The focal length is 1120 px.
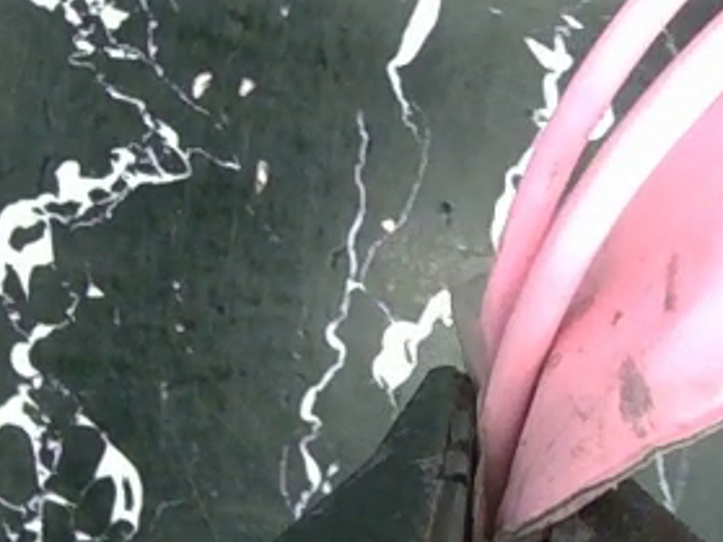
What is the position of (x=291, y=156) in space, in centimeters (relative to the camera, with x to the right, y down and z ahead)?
(-1.8, -3.1, 31.1)

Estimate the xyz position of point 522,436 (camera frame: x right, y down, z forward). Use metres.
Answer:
(0.016, 0.016, 0.107)

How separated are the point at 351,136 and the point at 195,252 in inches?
2.12

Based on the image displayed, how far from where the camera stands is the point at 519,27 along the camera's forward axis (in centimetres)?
30.0

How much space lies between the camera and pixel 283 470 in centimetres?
33.6

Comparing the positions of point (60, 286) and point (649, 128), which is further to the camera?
point (60, 286)

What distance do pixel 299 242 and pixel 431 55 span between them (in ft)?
0.21

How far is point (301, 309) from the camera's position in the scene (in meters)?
0.32

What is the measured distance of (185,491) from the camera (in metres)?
0.34

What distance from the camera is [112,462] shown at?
337 mm

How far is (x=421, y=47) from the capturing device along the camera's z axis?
0.30m

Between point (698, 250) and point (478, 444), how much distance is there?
0.098 ft

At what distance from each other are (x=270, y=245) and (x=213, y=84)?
0.05 m

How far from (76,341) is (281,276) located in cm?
6.0

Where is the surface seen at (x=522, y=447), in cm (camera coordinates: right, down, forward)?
(1.5, 1.7, 10.5)

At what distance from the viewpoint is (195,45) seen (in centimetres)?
30.4

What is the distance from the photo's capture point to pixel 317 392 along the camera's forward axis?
1.082 feet

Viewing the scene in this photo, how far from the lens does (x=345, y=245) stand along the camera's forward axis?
12.50 inches

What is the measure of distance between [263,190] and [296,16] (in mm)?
48
